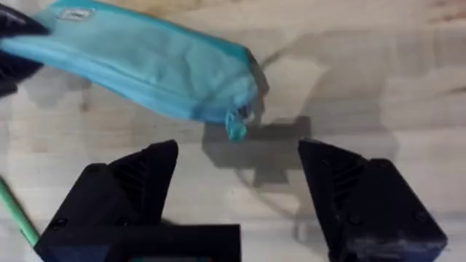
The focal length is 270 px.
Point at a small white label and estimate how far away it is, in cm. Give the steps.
Pixel: (78, 14)
Opposite edges: (60, 14), (92, 14)
Size in pixels = 92 - 60 = 32 px
Actual size ~ 3.0 cm
Depth = focal length * actual size / size in pixels = 270 * 3.0 / 32 = 25.3 cm
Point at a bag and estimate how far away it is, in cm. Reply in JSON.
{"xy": [172, 68], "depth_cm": 20.9}
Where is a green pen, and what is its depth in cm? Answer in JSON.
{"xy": [30, 232], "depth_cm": 36.0}
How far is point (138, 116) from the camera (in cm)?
30.4
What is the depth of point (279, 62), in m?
0.261
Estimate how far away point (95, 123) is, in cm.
31.8
